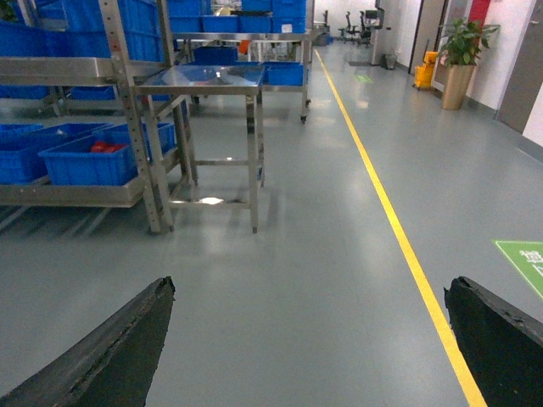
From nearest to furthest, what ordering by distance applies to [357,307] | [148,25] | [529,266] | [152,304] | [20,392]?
[20,392] < [152,304] < [357,307] < [529,266] < [148,25]

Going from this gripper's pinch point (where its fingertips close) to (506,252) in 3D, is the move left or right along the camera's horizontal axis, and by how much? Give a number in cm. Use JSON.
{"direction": "right", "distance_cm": 116.6}

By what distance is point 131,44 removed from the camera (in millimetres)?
1691

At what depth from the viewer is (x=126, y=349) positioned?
0.238 feet

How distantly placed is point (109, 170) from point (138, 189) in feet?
0.56

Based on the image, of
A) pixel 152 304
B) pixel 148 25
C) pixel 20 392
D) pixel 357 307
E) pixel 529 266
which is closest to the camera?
pixel 20 392

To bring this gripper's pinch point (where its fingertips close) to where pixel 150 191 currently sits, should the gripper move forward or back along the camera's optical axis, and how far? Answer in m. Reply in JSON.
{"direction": "forward", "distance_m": 1.626}

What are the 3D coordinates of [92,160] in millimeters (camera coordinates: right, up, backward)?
(-839, 229, -1545)

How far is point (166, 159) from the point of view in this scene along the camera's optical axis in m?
2.12

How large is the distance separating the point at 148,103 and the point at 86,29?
0.58 m

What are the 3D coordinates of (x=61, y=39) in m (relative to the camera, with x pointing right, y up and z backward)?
(-1.166, 0.929, -1.834)

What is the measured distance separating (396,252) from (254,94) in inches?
40.97

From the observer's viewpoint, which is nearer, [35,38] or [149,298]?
[149,298]

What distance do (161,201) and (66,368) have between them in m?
1.83

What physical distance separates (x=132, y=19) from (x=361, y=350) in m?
1.84

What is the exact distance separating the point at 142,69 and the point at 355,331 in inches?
59.23

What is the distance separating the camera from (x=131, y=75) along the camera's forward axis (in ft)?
4.80

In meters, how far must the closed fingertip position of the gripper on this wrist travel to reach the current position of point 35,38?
2.14

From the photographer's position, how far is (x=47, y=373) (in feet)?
0.21

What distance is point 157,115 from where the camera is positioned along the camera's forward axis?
64.11 inches

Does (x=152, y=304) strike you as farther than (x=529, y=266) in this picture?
No

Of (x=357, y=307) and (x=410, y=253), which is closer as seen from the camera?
(x=357, y=307)

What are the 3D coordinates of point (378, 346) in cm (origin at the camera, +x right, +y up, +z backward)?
(37.1, -49.7, -124.4)

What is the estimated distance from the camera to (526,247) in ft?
5.83

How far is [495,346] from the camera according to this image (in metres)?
0.08

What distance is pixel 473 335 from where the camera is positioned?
0.09 meters

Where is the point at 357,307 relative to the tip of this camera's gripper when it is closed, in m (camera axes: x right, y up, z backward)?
(0.323, -0.378, -1.311)
